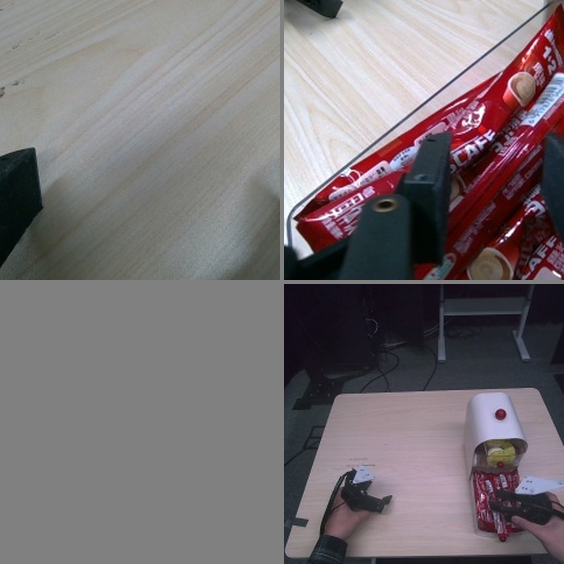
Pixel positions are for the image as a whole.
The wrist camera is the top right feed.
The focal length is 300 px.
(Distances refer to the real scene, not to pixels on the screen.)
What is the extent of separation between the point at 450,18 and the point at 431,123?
0.196 meters

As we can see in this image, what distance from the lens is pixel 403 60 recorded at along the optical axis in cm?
26.2

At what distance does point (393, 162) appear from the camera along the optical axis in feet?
0.396

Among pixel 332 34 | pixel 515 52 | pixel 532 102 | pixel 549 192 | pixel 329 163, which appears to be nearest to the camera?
pixel 549 192

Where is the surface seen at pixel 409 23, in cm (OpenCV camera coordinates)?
(-1.3, -11.5, 29.4)

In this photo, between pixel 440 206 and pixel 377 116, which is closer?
pixel 440 206

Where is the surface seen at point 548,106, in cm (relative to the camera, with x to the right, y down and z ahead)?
(4.7, -1.3, 10.7)

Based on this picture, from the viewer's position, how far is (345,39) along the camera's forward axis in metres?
0.295

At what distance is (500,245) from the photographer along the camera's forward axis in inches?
3.88

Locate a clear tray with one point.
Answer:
(405, 125)

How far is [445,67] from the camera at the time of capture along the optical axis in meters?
0.247

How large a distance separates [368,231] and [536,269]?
0.201 feet

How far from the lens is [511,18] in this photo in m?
0.271

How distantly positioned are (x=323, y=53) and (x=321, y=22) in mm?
55

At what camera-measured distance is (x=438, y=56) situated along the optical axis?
0.843 feet

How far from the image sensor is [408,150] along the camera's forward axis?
0.123 metres

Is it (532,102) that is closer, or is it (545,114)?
(545,114)
